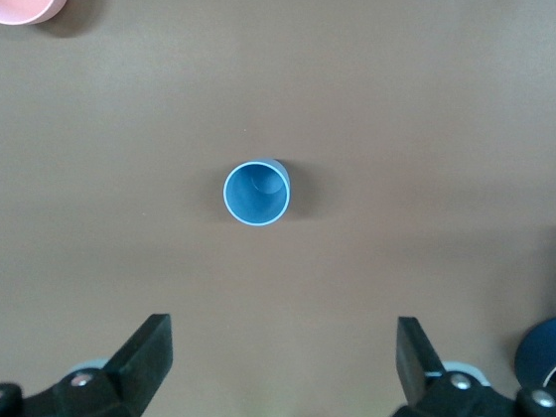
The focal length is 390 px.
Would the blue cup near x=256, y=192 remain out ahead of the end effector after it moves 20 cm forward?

Yes

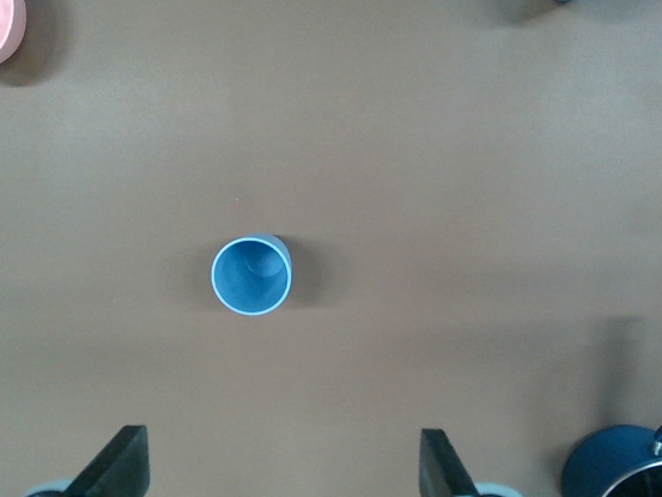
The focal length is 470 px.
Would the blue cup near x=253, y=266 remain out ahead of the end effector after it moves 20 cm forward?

Yes

